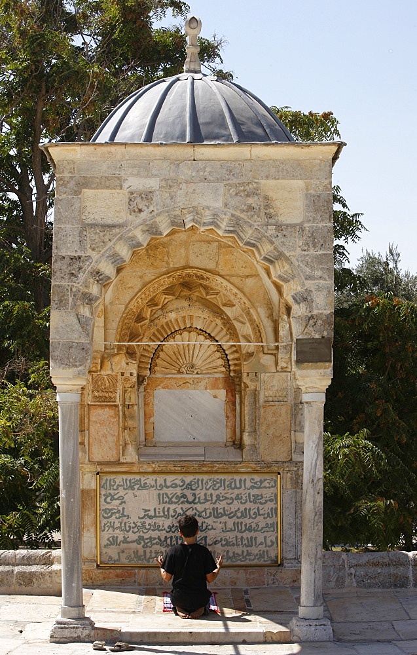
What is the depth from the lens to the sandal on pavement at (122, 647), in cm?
573.8
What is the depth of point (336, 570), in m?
7.105
